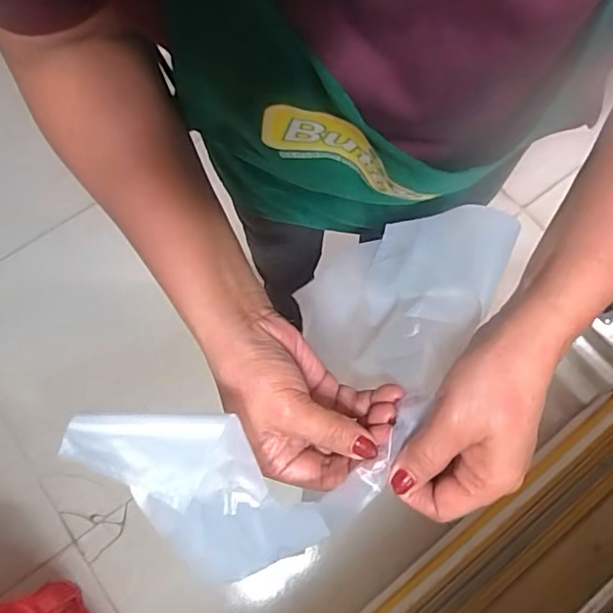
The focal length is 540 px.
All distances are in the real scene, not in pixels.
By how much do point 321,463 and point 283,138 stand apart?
18.9cm

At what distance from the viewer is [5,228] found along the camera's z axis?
4.461 ft

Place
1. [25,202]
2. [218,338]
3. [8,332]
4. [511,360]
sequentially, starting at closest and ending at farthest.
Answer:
[511,360] < [218,338] < [8,332] < [25,202]

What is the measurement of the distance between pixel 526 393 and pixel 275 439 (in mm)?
137

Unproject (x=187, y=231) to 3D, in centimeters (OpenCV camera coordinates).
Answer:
(-7.0, -4.4, 31.7)

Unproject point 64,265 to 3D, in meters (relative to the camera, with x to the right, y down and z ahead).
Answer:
(-0.666, -0.113, 1.482)

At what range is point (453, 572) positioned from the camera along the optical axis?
34.91 inches

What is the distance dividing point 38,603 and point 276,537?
30.84 inches

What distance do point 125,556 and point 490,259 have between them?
0.962 metres

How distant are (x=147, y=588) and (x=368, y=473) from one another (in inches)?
34.96

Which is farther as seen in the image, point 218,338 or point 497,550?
point 497,550

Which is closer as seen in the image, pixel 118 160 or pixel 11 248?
pixel 118 160

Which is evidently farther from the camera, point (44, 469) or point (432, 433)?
point (44, 469)

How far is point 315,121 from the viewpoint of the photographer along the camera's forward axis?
28.5 centimetres

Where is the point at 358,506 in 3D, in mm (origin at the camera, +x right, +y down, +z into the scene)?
(29, 110, 295)

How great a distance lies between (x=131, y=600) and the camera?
38.85 inches

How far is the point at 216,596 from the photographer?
102.6 centimetres

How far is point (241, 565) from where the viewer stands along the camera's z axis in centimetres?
29.7

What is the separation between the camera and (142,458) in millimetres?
260

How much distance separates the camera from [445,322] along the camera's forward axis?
13.05 inches

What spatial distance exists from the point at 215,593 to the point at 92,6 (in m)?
1.021

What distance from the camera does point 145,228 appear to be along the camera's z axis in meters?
0.313

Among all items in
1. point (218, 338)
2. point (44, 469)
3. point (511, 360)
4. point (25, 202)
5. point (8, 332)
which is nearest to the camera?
point (511, 360)
